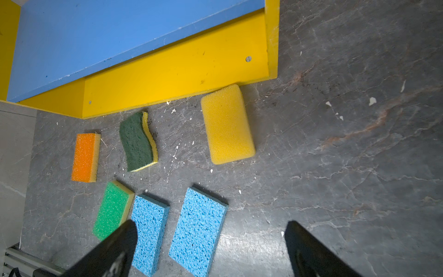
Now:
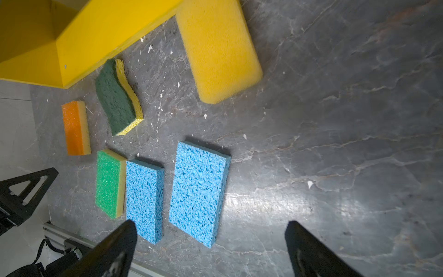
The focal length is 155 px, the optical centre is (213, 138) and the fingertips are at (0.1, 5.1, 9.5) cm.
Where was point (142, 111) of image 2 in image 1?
[158, 156]
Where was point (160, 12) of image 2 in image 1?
[188, 91]
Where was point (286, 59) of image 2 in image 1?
[270, 146]
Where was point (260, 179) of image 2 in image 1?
[248, 226]
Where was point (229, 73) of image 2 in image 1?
[234, 149]
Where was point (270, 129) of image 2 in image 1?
[258, 190]
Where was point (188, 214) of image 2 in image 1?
[187, 250]
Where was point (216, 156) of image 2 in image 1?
[218, 204]
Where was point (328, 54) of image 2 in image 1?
[295, 150]
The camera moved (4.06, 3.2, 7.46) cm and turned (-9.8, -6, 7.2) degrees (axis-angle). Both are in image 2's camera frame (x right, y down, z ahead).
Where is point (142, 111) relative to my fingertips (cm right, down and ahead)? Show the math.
Same point in image 1: (158, 156)
Lens distortion: small
With the camera's turn undone = (158, 156) rotated by (9.8, 6, -7.2) degrees = (177, 135)
Disparity in x = 177 - 142 = 35 px
Pixels from centre = 177 - 213 = -36 px
Depth = (focal length * move right - pixels from centre * move ahead) / disparity = (155 * 4.06 - (-36) * 7.46) / 35 = (629.3 - (-268.56)) / 35 = 897.86 / 35 = 25.7 cm
Right of the camera: about -11.7 cm
Down from the camera: about -4.2 cm
Offset = (right, down, depth) - fingertips = (-11.7, -4.2, 25.7) - (0.1, 5.1, 9.5) = (-11.8, -9.3, 16.2) cm
Would the fingertips close on that exact spot? no
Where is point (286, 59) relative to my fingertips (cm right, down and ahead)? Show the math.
Same point in image 1: (270, 146)
Lens distortion: small, but non-square pixels can throw off triangulation
Depth: about 15.8 cm
Right of the camera: about 7.4 cm
Down from the camera: about -7.5 cm
Offset = (right, down, depth) - fingertips = (7.4, -7.5, 15.8) - (0.1, 5.1, 9.5) = (7.3, -12.6, 6.3) cm
Would the fingertips close on that exact spot? no
